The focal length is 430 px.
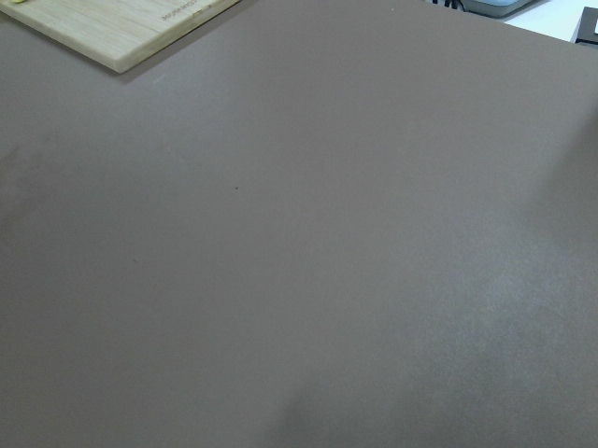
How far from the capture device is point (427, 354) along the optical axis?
0.836ft

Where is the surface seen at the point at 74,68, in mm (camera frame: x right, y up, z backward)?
(-254, 173, -484)

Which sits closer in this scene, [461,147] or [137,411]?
[137,411]

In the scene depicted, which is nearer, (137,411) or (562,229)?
(137,411)

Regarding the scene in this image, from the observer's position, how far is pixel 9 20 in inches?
22.70

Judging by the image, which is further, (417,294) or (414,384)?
(417,294)

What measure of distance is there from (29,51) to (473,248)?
1.792 feet

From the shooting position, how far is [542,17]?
626mm

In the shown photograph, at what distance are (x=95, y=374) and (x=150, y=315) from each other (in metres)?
0.047

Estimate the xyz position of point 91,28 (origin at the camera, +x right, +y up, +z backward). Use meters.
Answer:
(-0.244, 0.227, -0.503)

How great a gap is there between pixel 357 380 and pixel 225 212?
6.29 inches

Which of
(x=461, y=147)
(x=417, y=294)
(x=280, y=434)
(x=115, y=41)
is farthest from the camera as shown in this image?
(x=115, y=41)

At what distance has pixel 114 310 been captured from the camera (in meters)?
0.292

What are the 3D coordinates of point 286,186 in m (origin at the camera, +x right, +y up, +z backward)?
(-0.011, 0.029, -0.346)

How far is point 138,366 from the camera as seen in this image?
266mm

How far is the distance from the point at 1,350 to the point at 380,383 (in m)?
0.244

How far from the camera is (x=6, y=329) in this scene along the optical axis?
290 mm

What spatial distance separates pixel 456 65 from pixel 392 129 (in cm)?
11.3

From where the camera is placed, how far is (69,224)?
34.3cm

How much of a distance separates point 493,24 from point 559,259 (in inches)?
11.80

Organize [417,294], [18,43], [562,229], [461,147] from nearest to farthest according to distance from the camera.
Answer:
[417,294] → [562,229] → [461,147] → [18,43]

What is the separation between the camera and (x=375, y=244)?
1.001 ft

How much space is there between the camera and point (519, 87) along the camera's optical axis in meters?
0.396
